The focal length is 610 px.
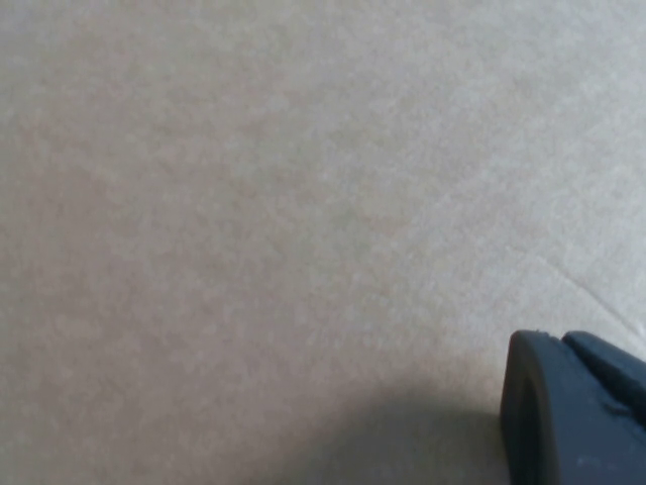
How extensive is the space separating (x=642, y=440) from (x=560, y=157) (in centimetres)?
7.8

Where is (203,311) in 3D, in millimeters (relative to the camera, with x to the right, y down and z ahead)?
(-21, 11, 114)

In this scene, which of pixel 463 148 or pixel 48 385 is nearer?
pixel 48 385

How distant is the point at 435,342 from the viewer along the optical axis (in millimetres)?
118

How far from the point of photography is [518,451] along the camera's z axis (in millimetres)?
107

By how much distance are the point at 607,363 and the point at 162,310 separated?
77 millimetres

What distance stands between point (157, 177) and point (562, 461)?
0.297 ft

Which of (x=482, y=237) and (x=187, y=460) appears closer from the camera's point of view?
(x=187, y=460)

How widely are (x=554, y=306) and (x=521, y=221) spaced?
2.0 cm

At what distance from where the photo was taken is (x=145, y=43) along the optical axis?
14.2 centimetres

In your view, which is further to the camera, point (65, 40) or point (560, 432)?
point (65, 40)

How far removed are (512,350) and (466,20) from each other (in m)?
0.092

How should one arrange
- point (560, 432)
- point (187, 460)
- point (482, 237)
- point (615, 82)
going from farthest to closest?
point (615, 82) > point (482, 237) > point (187, 460) > point (560, 432)

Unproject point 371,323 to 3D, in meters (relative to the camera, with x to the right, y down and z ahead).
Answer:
(0.011, 0.014, 0.118)

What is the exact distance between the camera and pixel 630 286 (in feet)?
0.428

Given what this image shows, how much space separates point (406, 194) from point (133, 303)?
6.1 centimetres

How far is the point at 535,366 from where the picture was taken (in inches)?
3.92

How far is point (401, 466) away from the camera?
10.6 centimetres

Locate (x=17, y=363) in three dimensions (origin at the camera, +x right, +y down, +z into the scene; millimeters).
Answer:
(-51, 19, 105)

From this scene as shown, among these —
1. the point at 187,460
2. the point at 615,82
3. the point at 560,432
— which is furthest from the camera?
the point at 615,82

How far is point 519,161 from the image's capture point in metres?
0.142

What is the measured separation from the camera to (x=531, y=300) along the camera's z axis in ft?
0.411

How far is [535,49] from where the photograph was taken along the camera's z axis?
0.160m
